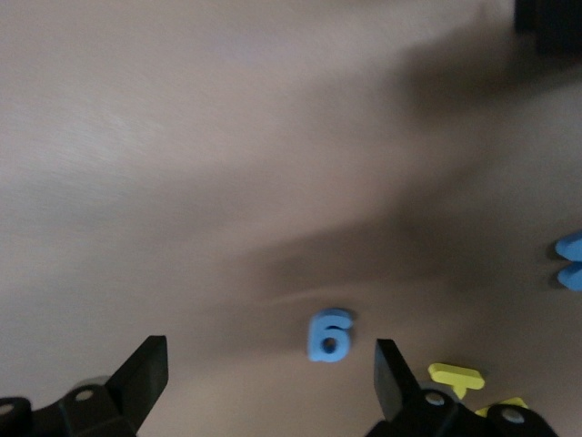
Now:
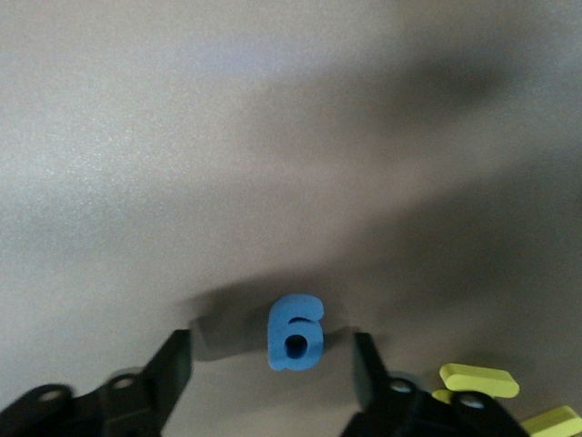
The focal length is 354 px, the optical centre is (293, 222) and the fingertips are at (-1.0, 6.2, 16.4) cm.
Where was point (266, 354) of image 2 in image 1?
[305, 348]
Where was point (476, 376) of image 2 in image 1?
[456, 373]
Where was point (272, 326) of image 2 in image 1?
[313, 331]
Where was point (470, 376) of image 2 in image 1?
[451, 373]
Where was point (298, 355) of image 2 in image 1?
[330, 351]
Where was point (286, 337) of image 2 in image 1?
[323, 338]
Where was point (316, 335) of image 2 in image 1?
[344, 338]
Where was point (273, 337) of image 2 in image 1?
[313, 338]
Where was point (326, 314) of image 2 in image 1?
[352, 323]
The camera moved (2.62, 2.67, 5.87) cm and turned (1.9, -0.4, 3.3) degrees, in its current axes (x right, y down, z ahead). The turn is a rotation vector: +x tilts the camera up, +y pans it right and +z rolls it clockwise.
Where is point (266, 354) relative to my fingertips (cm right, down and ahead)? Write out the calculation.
Same point in image 1: (305, 348)
Lens distortion: small
Without the rotation = (305, 348) rotated by (-1.9, 0.4, -3.3) degrees = (315, 360)
Parallax in x = 315 - 266 = 49 px
Pixels from centre = 315 - 293 = 22 px
Depth = (focal length * move right - pixels from centre * move ahead) / parallax = (354 * 2.62 - 22 * 5.87) / 49 = (927.48 - 129.14) / 49 = 798.34 / 49 = 16.3 cm
Right of the camera = (x - centre x) * depth / focal length = (266 - 293) * 16.3 / 354 = -1.2 cm
Down from the camera = (y - centre y) * depth / focal length = (354 - 222) * 16.3 / 354 = 6.1 cm
Offset = (right, down, depth) - fingertips = (-1.2, 6.1, 16.3) - (-1.0, 6.2, 16.4) = (-0.2, -0.1, -0.1) cm
Between the fingers? yes
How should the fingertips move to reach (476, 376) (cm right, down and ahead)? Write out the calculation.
Same point in image 1: (456, 373)
Lens distortion: small
Without the rotation = (456, 373) rotated by (-1.9, 0.4, -3.3) degrees = (470, 378)
Parallax in x = 470 - 476 = -6 px, too small to triangulate
Depth: about 15.5 cm
Right of the camera = (x - centre x) * depth / focal length = (476 - 293) * 15.5 / 354 = 8.0 cm
Down from the camera = (y - centre y) * depth / focal length = (376 - 222) * 15.5 / 354 = 6.7 cm
Offset = (right, down, depth) - fingertips = (8.0, 6.7, 15.5) - (-1.0, 6.2, 16.4) = (9.0, 0.5, -0.9) cm
Between the fingers? no
